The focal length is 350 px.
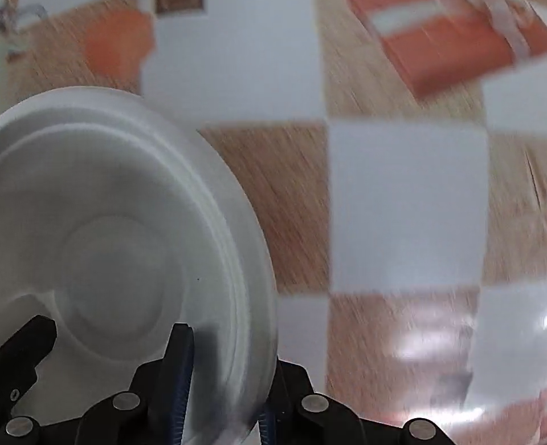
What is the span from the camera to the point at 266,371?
86mm

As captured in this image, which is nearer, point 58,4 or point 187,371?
point 187,371

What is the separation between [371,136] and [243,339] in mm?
101

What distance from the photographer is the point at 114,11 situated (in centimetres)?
13.4

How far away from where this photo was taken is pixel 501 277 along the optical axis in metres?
0.153

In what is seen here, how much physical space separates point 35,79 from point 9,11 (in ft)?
0.183

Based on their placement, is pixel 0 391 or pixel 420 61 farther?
pixel 420 61

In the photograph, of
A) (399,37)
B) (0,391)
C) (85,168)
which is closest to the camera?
(0,391)

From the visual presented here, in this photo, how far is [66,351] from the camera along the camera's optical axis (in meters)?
0.125

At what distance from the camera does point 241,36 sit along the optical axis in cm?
13.7

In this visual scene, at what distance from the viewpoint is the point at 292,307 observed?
0.510 ft

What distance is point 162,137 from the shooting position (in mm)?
88

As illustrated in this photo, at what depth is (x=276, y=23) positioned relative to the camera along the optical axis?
0.135m

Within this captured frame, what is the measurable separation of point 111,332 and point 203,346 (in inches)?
2.18

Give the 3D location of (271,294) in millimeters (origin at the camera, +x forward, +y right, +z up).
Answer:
(88, 0, -18)

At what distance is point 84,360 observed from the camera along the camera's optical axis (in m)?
0.129

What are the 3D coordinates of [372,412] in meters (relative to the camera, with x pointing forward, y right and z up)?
(0.163, 0.056, -0.098)

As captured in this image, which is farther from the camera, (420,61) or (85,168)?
(420,61)

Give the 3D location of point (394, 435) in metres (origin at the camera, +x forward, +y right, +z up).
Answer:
(0.070, 0.031, -0.049)

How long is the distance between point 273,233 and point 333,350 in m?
0.063

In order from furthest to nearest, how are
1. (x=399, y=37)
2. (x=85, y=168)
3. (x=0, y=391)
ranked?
(x=399, y=37) → (x=85, y=168) → (x=0, y=391)

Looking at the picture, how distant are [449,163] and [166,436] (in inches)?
5.91

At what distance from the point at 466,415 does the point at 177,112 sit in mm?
223
